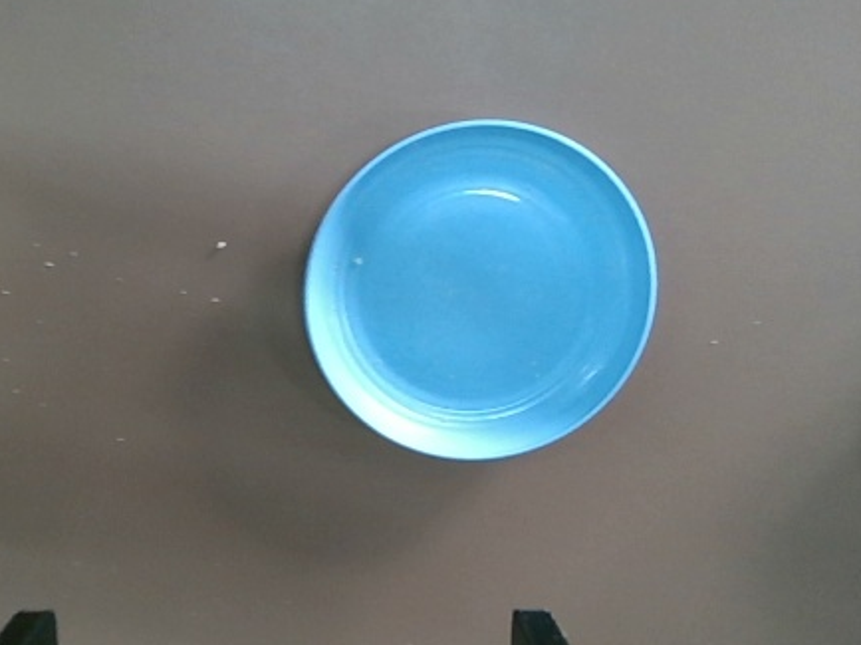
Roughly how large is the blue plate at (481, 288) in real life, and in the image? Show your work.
Real size ≈ 19.6 cm
Opposite edges: (306, 290), (655, 290)
Size in the image = 655 − 306 = 349 px
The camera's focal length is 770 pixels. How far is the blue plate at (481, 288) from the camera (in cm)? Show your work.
Distance from the camera = focal length × real size / size in the image = 770 × 19.6 / 349 = 43.2 cm
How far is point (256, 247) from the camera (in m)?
0.45
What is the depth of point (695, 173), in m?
0.44
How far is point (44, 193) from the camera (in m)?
0.44
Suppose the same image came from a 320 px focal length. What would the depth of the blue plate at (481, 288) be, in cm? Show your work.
Distance from the camera = focal length × real size / size in the image = 320 × 19.6 / 349 = 18.0 cm
